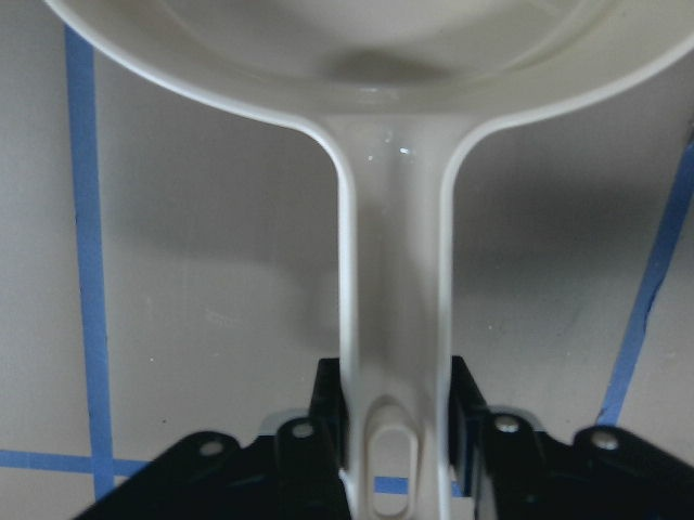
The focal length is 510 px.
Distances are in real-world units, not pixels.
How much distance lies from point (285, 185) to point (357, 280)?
6.9 centimetres

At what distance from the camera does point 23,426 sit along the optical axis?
232 mm

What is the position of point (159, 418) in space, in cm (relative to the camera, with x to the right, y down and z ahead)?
(-9.0, 7.4, 23.3)

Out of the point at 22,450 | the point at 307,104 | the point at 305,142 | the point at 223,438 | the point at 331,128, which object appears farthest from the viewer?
the point at 22,450

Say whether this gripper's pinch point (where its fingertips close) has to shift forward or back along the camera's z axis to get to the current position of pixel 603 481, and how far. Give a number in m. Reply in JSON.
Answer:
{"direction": "back", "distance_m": 0.061}

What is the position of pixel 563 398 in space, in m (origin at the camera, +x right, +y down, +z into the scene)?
(0.098, 0.066, 0.238)

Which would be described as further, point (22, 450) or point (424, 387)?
point (22, 450)

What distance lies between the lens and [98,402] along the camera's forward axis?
0.753 feet

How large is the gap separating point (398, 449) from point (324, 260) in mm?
90

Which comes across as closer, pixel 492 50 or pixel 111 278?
pixel 492 50

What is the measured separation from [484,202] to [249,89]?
3.98 inches

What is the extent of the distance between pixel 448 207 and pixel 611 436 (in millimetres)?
72

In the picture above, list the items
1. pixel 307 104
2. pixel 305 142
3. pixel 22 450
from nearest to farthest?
pixel 307 104, pixel 305 142, pixel 22 450

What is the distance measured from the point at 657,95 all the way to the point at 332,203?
13.3 cm

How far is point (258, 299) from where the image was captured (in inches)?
8.52

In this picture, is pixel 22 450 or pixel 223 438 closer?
pixel 223 438

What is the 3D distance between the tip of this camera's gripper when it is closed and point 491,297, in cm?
8.1

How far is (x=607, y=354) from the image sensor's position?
0.23 m

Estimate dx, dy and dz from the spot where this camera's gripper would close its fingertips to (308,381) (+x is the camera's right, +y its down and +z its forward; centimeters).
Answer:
(-3.3, 1.7, 7.1)

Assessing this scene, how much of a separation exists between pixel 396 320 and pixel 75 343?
15.1 centimetres

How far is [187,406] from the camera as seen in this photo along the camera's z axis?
232 mm

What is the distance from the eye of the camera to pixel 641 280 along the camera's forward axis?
0.22 m

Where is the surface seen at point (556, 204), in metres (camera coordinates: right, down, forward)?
(0.083, -0.022, 0.208)

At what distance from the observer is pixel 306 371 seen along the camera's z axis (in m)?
0.23

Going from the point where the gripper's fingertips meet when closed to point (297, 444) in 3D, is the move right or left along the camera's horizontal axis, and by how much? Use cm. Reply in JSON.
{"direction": "left", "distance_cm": 2.3}

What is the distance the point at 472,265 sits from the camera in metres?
0.21

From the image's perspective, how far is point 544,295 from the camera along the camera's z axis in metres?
0.22
